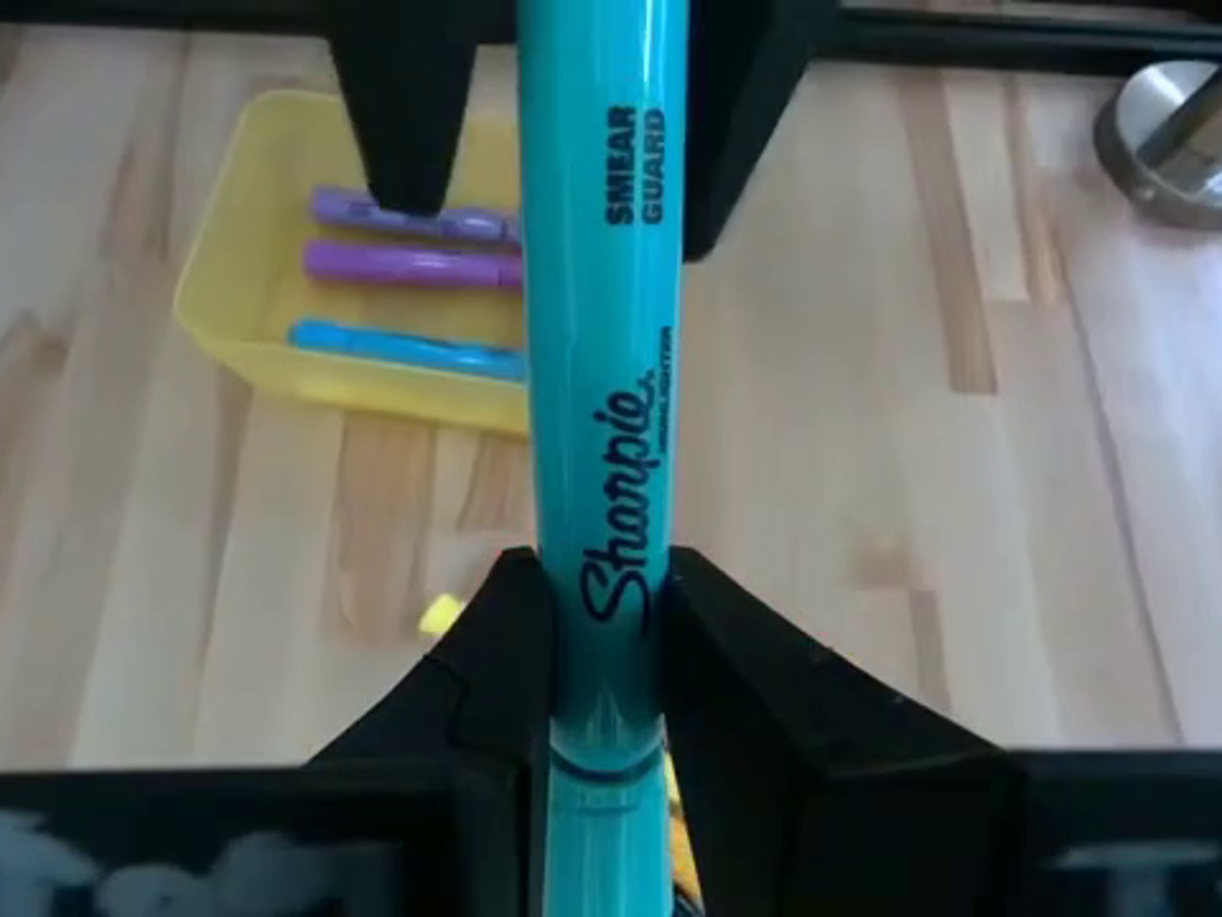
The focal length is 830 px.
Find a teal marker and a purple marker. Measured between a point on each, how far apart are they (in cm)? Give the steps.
Teal marker: pixel (602, 47), depth ≈ 8.1 cm
Purple marker: pixel (342, 207), depth ≈ 39.9 cm
Gap across the image ≈ 12.8 cm
Depth gap = 39.9 - 8.1 = 31.8 cm
Total distance = sqrt(gap across the image^2 + depth gap^2) = sqrt(12.8^2 + 31.8^2) = 34.3 cm
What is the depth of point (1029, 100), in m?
0.456
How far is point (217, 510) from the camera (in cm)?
36.0
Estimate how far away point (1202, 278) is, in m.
0.416
